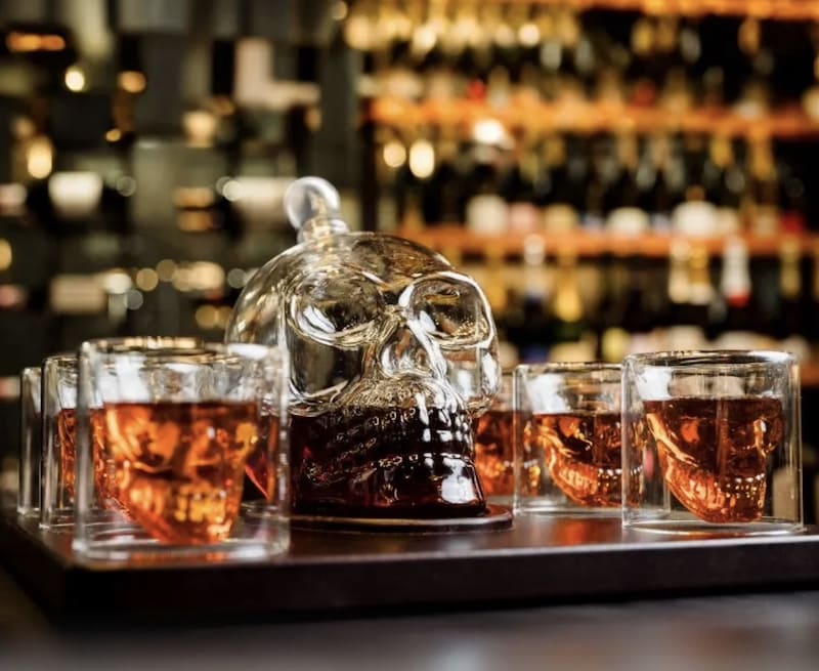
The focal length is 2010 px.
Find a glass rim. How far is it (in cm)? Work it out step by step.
Position in the image: (176, 346)
Endpoints: (80, 346), (283, 350)
Apparent size = sqrt((283 - 80)**2 + (350 - 346)**2) = 203 px
Actual size ~ 6.8 cm
Depth = focal length * actual size / apparent size = 2010 * 6.8 / 203 = 67.3 cm
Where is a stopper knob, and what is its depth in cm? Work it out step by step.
Position in the image: (313, 208)
Endpoints: (295, 180), (332, 234)
Apparent size = sqrt((332 - 295)**2 + (234 - 180)**2) = 65 px
Actual size ~ 2.9 cm
Depth = focal length * actual size / apparent size = 2010 * 2.9 / 65 = 89.7 cm
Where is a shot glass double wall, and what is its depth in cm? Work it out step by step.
Position in the image: (182, 449)
Endpoints: (176, 340), (188, 555)
Apparent size = sqrt((188 - 176)**2 + (555 - 340)**2) = 215 px
Actual size ~ 7.2 cm
Depth = focal length * actual size / apparent size = 2010 * 7.2 / 215 = 67.3 cm
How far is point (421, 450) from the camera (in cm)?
75.8
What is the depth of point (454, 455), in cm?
76.4
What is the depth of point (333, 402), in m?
0.789
